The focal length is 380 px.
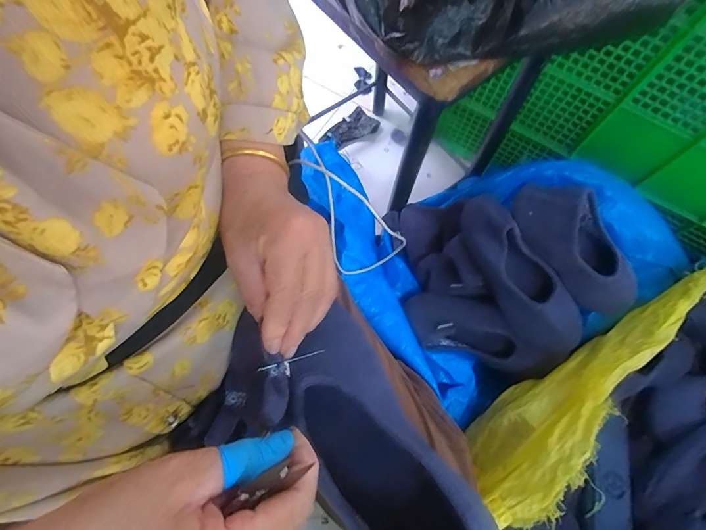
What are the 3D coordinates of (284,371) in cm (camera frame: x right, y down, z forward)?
(-4.8, 7.5, 26.7)

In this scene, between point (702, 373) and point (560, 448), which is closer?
point (560, 448)

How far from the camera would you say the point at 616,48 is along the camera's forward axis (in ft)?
1.99

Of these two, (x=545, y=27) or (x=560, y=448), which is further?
(x=560, y=448)

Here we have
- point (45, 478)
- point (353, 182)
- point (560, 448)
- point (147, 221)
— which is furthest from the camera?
point (353, 182)

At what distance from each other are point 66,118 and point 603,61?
772mm

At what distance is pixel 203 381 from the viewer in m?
0.29

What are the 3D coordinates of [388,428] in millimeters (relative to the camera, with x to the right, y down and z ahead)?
(24, 109, 252)

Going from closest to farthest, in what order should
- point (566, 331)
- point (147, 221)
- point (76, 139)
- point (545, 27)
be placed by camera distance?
1. point (76, 139)
2. point (147, 221)
3. point (545, 27)
4. point (566, 331)

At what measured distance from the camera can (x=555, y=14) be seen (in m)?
0.35

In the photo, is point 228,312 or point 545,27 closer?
point 228,312

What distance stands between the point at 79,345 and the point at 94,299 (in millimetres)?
44

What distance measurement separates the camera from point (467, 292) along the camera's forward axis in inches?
22.44

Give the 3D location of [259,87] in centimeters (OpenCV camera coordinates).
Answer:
(-7.0, -13.2, 28.1)

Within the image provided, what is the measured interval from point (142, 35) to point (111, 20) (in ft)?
0.04

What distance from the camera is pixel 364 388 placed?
268 mm

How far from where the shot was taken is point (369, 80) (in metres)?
1.03

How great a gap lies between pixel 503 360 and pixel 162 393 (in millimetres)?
482

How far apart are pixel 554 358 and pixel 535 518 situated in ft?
0.81

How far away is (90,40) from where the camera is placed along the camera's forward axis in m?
0.14

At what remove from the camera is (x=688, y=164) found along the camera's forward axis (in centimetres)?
68.8

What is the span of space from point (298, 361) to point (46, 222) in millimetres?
173

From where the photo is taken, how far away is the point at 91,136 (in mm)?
147
